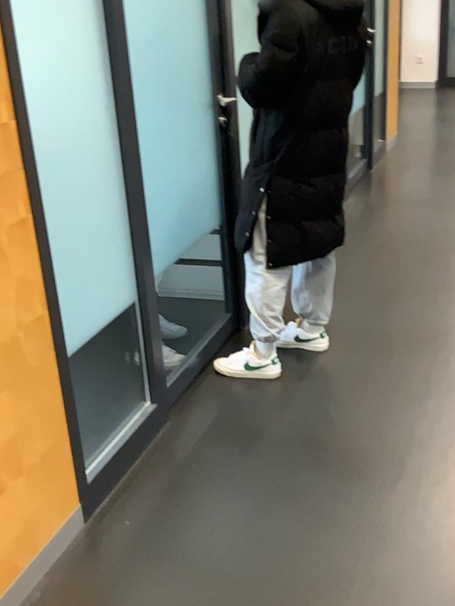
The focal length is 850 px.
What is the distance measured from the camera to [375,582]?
2202 mm

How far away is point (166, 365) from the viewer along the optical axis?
3.39m

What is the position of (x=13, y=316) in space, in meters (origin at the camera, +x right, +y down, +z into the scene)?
(-0.54, 0.04, 2.18)

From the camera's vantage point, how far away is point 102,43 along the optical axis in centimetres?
264

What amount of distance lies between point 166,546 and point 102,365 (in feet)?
4.18

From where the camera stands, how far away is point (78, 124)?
2526 mm

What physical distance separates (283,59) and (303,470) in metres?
1.42

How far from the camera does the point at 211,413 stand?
124 inches

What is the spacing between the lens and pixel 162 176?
381 centimetres

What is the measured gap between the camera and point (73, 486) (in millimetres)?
2521

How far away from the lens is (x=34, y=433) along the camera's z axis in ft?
7.54

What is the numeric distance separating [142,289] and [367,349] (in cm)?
117

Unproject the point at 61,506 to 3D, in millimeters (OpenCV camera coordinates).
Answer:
(-476, 585, 2457)

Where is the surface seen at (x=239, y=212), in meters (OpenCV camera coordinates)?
(0.05, -0.36, 3.44)

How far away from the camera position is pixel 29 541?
2309 millimetres
